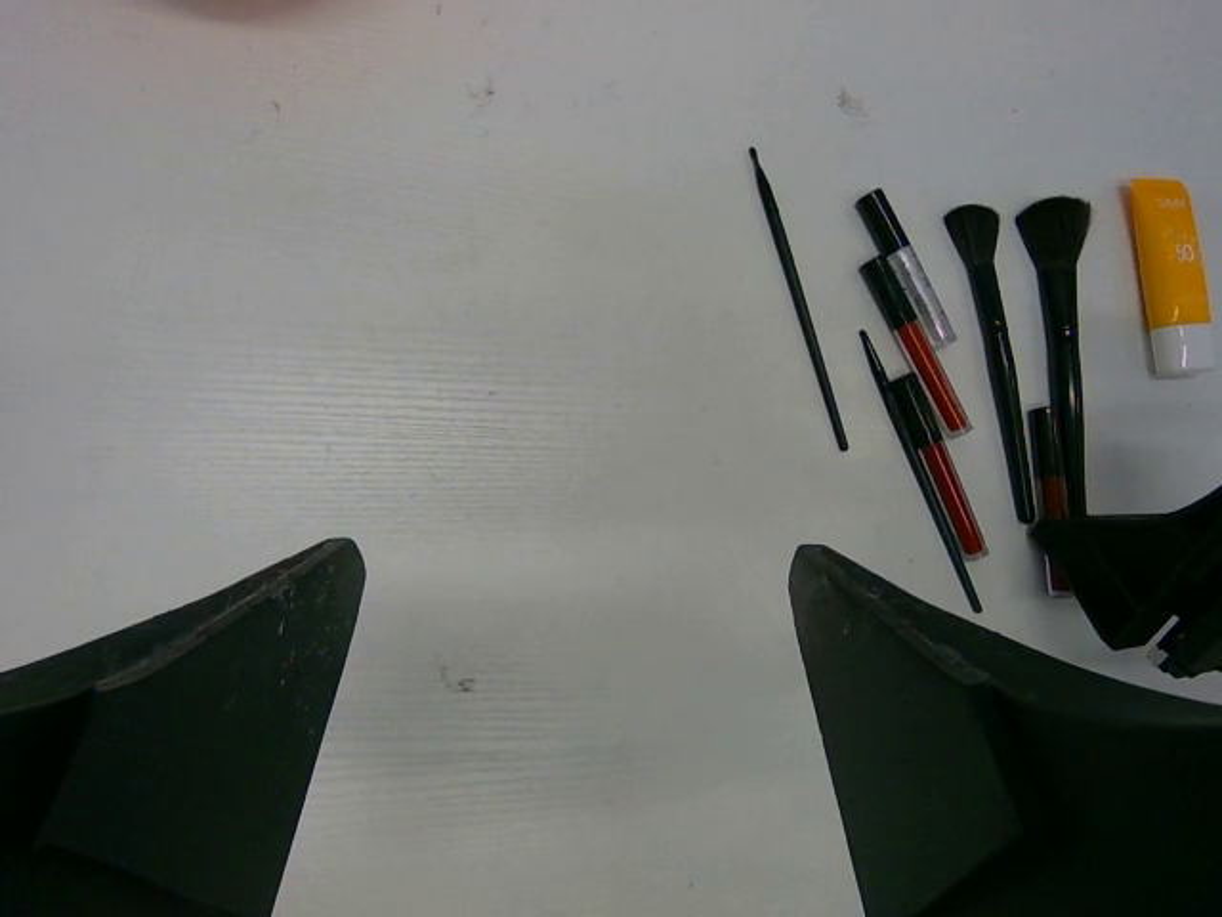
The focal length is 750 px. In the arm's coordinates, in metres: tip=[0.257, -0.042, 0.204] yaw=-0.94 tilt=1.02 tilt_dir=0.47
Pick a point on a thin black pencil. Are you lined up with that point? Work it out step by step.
Thin black pencil: at (799, 297)
Spot straight below the gripper: (480, 554)
Gap right in the picture ≈ 0.155 m
Gap up in the picture ≈ 0.131 m
Picture right, in the arm's axes = (cos(yaw), sin(yaw)) = (cos(-0.94), sin(-0.94)) = (0.590, -0.808)
Picture up, in the arm's axes = (-sin(yaw), cos(yaw)) = (0.808, 0.590)
Move = gap right · picture right + gap up · picture up = 0.155 · (0.590, -0.808) + 0.131 · (0.808, 0.590) = (0.197, -0.048) m
Goal = tip + move = (0.257, -0.042) + (0.197, -0.048) = (0.454, -0.090) m
Distance to move = √(0.197² + (-0.048)²) = 0.203 m
Lined up (within 0.02 m)? 0.203 ≥ 0.02, so no
